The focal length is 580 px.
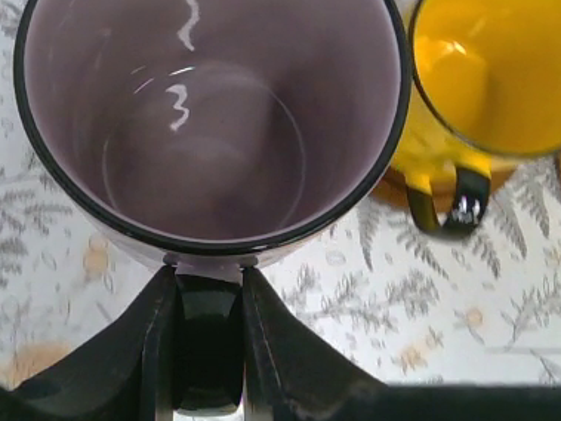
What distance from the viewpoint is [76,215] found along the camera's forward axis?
0.294 meters

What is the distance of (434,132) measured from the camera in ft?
0.793

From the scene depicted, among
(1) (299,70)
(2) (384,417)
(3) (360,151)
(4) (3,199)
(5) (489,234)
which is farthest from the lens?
(5) (489,234)

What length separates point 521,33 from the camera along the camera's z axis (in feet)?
0.925

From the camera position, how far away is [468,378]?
0.320 m

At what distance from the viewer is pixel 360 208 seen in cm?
32.0

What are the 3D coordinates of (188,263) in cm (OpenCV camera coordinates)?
(-2.0, 1.1, 12.3)

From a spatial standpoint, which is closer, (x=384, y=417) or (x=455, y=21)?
(x=384, y=417)

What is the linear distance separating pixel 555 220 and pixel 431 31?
0.129 m

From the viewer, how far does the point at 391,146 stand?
12.9 cm

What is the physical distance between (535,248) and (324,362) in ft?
0.919

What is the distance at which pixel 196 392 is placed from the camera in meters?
0.125

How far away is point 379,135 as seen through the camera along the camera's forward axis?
0.134 metres

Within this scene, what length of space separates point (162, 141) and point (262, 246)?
2.77 inches

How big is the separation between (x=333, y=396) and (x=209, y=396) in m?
0.060

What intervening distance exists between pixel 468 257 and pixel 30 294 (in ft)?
0.774

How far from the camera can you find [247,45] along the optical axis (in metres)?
0.169

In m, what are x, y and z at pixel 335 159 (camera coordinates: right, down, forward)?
(0.015, -0.014, 0.162)

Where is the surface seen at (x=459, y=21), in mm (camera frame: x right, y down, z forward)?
(88, -93, 292)

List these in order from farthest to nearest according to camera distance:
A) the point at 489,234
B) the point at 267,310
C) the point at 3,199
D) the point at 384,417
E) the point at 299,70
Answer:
the point at 489,234, the point at 3,199, the point at 299,70, the point at 267,310, the point at 384,417

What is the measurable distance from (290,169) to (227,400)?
76 millimetres

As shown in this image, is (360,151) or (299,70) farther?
(299,70)

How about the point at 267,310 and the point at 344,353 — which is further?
the point at 344,353
